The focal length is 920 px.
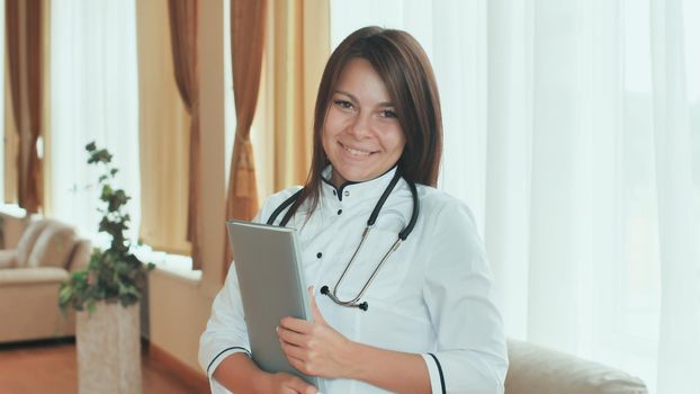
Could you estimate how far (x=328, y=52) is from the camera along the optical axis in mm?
3805

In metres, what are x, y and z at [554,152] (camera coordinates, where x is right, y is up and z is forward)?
(0.58, 0.13, 2.60)

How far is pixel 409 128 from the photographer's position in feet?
5.35

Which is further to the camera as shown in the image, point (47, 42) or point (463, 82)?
point (47, 42)

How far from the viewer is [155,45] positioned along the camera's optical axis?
230 inches

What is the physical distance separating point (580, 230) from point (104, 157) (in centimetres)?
309

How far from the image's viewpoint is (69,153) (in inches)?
311

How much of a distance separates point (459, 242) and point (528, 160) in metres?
1.33

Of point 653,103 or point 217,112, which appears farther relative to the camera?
point 217,112

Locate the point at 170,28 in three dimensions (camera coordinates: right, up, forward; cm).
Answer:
(-106, 100, 546)

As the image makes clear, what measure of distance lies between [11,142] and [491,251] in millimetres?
8083

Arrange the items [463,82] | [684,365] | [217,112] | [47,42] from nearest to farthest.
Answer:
[684,365] < [463,82] < [217,112] < [47,42]

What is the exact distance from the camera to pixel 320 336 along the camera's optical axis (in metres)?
1.45

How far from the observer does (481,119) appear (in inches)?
116

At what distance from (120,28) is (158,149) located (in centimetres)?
114

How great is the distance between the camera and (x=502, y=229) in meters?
2.82

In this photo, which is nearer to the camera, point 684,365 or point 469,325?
point 469,325

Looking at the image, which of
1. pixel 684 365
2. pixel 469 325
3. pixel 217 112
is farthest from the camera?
pixel 217 112

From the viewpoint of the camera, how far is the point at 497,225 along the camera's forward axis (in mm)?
2838

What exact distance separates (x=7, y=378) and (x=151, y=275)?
1045 millimetres

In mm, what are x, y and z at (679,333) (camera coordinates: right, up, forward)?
(798, -332, 2236)

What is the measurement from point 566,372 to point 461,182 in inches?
41.2

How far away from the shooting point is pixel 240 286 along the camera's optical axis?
1.64 meters
